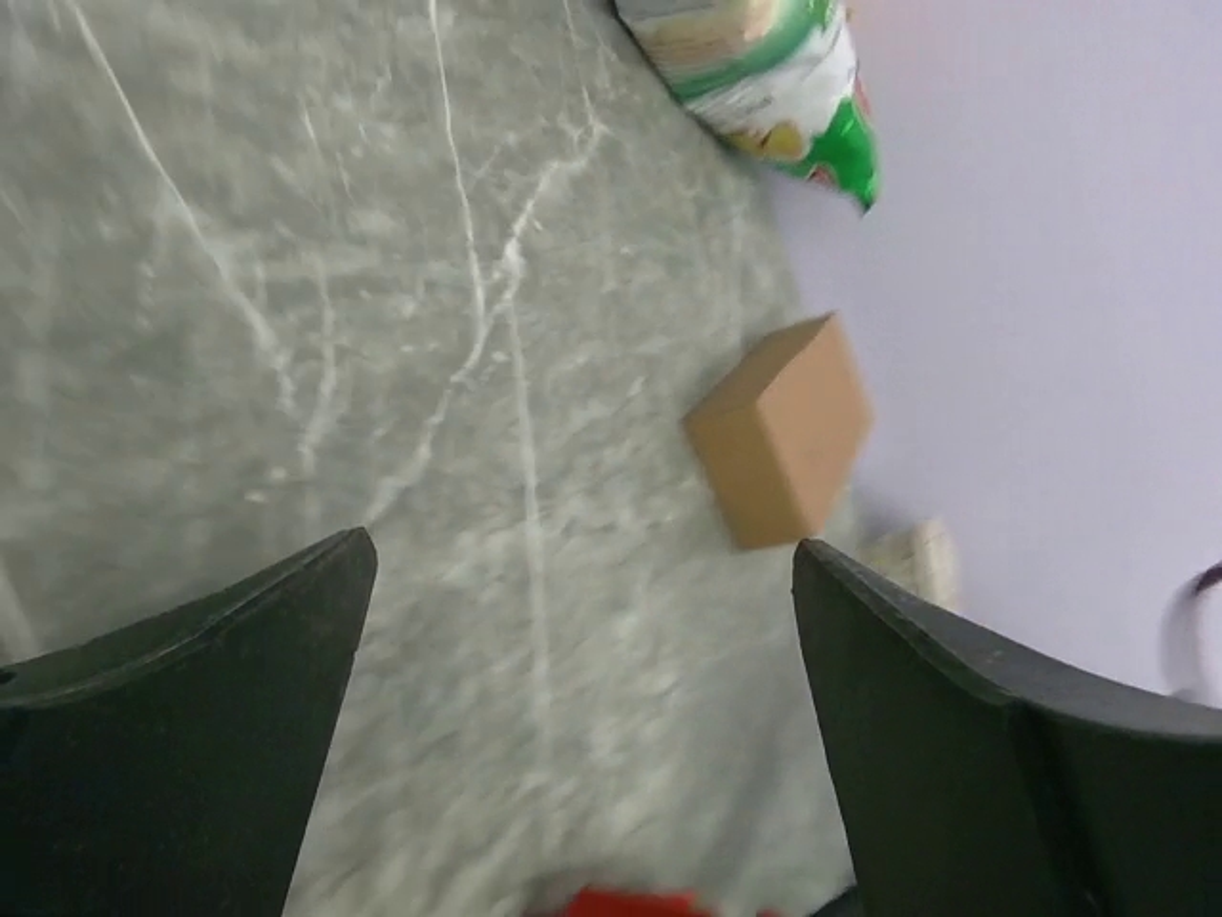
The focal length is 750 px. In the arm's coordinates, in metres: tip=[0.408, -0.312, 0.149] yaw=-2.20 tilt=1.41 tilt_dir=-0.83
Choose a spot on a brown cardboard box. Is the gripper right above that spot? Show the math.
Brown cardboard box: at (778, 430)
Where the gripper would land: (253, 632)
Offset right in the image: about 0.249 m
Offset up in the image: about 0.151 m
Image right, in the arm's axes = (cos(yaw), sin(yaw)) = (cos(-2.20), sin(-2.20)) = (-0.589, -0.808)
Image up, in the arm's axes = (-sin(yaw), cos(yaw)) = (0.808, -0.589)
Move = offset right * image right + offset up * image up = 0.249 * (-0.589, -0.808) + 0.151 * (0.808, -0.589) = (-0.025, -0.290) m
Target = tip + move = (0.408, -0.312) + (-0.025, -0.290) = (0.383, -0.602) m
Distance to move = sqrt((-0.025)^2 + (-0.290)^2) = 0.291 m
Lined up (within 0.02 m)? 0.291 >= 0.02, so no
